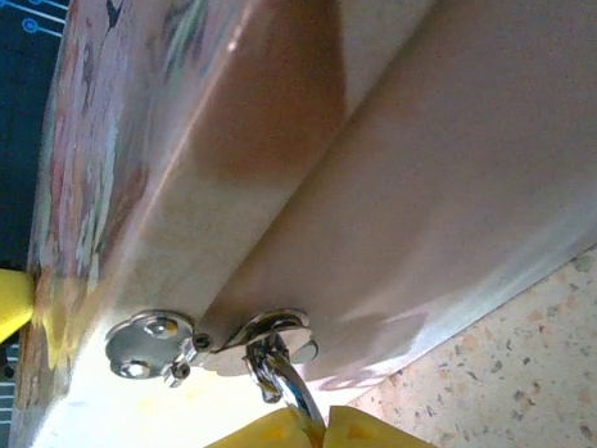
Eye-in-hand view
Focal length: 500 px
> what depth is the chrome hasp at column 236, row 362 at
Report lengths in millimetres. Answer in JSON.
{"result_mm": 98}
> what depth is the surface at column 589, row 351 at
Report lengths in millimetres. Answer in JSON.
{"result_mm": 95}
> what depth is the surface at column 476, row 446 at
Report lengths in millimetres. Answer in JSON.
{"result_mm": 112}
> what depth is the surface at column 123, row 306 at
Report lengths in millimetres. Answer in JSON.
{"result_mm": 72}
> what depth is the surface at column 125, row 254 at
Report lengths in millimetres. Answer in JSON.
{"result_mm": 65}
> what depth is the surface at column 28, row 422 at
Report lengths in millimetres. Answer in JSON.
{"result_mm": 128}
